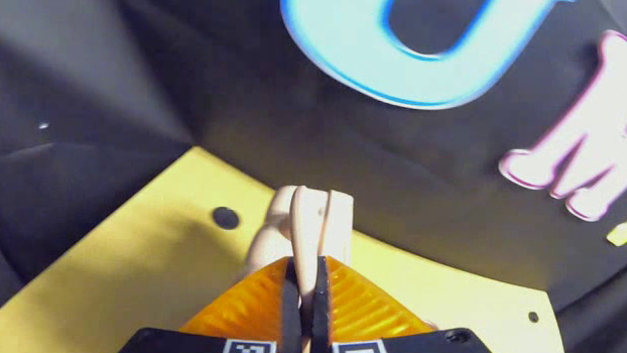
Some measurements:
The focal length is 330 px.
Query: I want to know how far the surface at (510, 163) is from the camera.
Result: around 43.2 centimetres
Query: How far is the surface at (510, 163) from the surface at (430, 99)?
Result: around 19.4 centimetres
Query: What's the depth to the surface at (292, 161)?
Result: around 54.6 centimetres
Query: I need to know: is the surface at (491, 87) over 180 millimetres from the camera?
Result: yep
